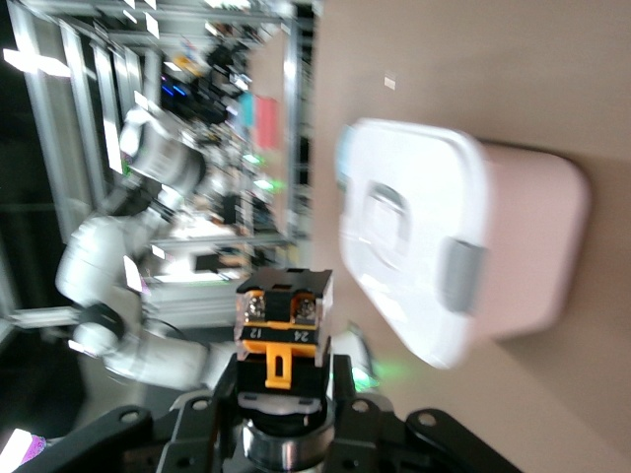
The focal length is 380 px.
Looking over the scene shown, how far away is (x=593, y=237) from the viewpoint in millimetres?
364

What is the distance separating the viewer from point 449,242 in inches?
13.21

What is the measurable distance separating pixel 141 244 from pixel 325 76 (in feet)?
2.86

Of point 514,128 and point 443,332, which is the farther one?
point 514,128

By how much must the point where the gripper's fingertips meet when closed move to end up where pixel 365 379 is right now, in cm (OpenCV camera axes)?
(13.3, 30.9, 82.4)

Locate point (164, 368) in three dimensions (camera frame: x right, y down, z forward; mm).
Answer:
(-336, 284, 829)

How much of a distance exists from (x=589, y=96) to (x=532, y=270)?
6.88 inches

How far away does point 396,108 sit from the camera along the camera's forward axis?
0.76 metres

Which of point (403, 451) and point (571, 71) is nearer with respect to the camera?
point (403, 451)

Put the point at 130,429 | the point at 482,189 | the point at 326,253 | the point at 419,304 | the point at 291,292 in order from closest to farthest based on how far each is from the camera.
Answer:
the point at 130,429, the point at 291,292, the point at 482,189, the point at 419,304, the point at 326,253

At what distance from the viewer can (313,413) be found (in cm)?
12.8

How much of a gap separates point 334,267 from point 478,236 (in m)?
0.95

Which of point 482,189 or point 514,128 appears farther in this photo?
point 514,128

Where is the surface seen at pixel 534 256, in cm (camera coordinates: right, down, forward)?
(20.4, 1.8, 35.7)

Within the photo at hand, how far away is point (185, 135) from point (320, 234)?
0.89 meters

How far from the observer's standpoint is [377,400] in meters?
0.13

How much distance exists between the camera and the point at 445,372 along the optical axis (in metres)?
0.63

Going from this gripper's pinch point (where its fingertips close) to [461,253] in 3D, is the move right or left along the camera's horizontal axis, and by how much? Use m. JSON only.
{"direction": "right", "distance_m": 0.131}

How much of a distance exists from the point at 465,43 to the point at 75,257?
713 millimetres

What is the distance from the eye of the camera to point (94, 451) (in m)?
0.10

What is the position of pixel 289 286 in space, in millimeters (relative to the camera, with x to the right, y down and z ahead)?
(-10, 17, 133)

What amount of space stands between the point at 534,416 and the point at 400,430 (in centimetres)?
43.3

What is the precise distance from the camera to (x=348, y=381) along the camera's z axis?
0.13 metres

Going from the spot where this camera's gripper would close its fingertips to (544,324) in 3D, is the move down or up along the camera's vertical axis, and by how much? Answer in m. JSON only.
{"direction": "down", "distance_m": 0.035}

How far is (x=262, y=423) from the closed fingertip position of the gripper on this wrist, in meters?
0.04

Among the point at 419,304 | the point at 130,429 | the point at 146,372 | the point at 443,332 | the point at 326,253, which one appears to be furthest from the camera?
the point at 326,253

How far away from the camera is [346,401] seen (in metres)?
0.12
